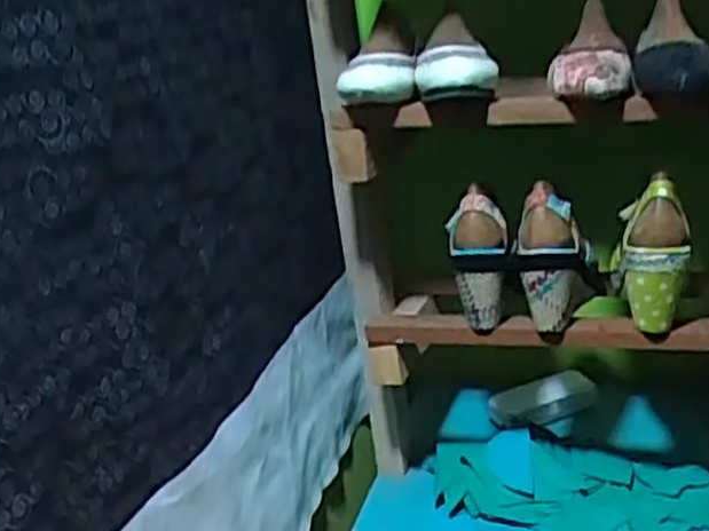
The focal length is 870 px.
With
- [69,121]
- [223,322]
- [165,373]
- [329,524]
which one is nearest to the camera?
[69,121]

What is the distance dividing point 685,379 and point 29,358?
3.091ft

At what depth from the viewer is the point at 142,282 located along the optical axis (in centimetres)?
66.4

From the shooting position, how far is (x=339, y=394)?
108.3 cm

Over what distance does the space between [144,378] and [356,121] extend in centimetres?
31.6

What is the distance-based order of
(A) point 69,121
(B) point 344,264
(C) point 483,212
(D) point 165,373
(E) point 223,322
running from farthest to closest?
(B) point 344,264 → (C) point 483,212 → (E) point 223,322 → (D) point 165,373 → (A) point 69,121

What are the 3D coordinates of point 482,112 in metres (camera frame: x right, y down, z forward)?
(0.123, -0.146, 0.830)

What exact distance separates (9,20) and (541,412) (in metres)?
0.89

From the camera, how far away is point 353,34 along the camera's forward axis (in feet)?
2.58

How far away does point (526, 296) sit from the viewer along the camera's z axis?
2.961 feet

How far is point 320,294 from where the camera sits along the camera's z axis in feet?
3.23

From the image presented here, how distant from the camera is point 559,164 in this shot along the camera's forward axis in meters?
0.96

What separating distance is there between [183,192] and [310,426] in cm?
40.5

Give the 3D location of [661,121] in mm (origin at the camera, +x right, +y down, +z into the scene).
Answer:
(311, -146, 877)

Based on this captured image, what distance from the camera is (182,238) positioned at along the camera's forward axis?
0.72 meters

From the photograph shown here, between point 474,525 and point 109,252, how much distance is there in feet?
1.92

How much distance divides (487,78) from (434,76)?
0.208ft

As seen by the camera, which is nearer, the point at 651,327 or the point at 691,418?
the point at 651,327

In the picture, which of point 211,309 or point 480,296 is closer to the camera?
point 211,309

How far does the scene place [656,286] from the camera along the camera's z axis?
0.89 meters

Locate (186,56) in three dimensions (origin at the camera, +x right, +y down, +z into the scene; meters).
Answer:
(-0.132, -0.164, 0.682)

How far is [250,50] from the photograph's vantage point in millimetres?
798

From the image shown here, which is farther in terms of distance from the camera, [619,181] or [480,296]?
[619,181]
